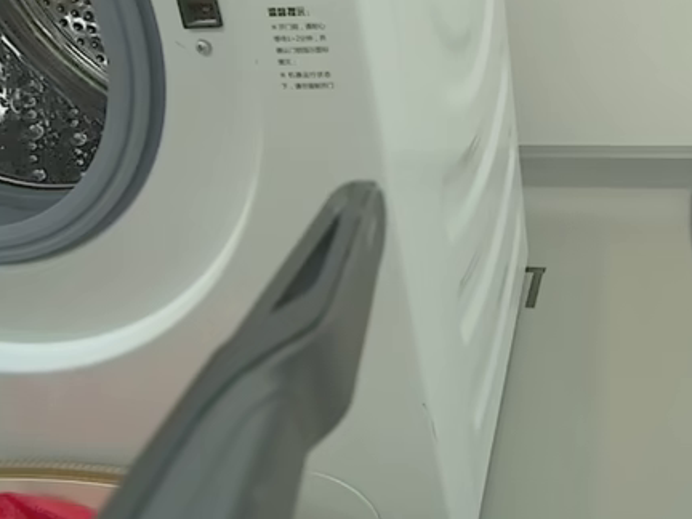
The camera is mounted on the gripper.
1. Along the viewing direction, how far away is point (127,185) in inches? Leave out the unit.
20.0
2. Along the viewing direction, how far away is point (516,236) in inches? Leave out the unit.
34.1
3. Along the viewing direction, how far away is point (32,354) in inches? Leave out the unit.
23.8
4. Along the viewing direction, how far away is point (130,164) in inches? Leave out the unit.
19.6
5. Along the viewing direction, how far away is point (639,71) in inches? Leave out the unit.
37.7
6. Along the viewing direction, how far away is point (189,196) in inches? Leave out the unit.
19.8
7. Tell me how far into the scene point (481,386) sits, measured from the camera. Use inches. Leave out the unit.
26.7
